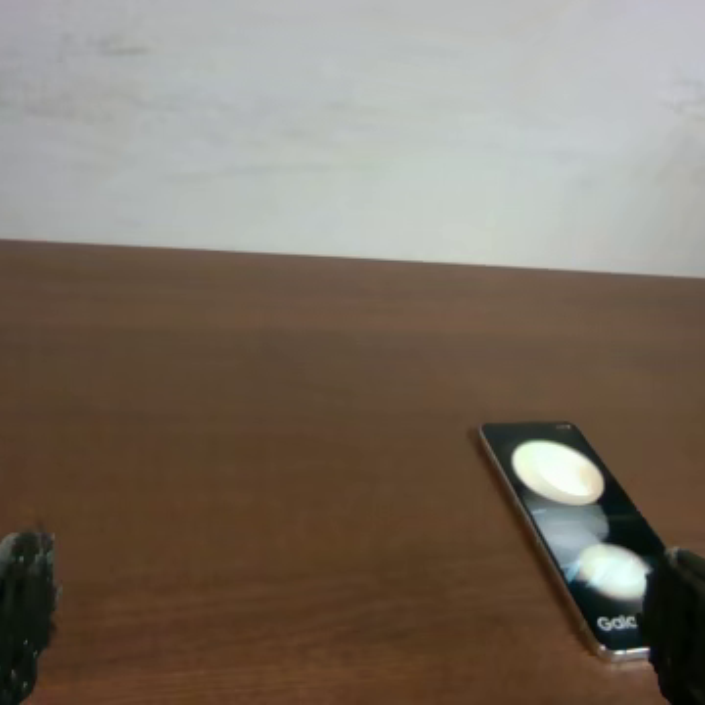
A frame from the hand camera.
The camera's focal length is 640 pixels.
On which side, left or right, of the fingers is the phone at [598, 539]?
Right
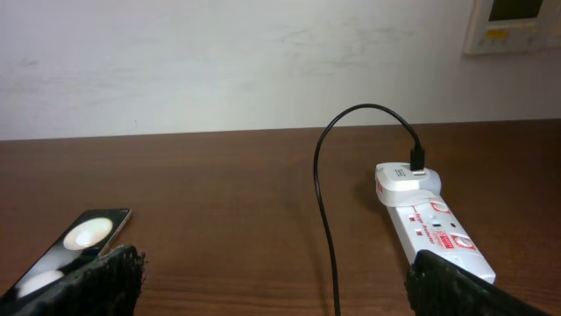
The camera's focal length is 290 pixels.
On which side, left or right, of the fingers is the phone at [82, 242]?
Left
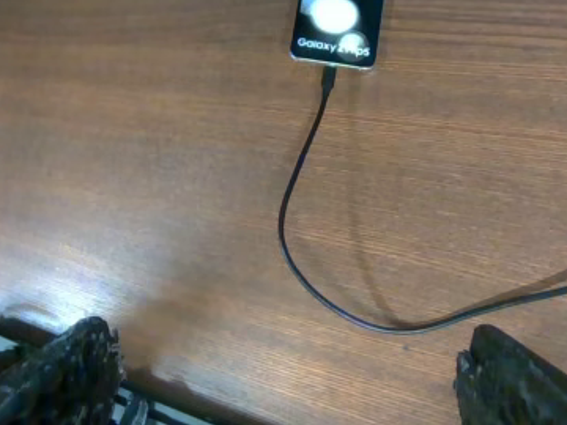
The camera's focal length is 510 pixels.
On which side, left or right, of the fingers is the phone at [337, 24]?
Right
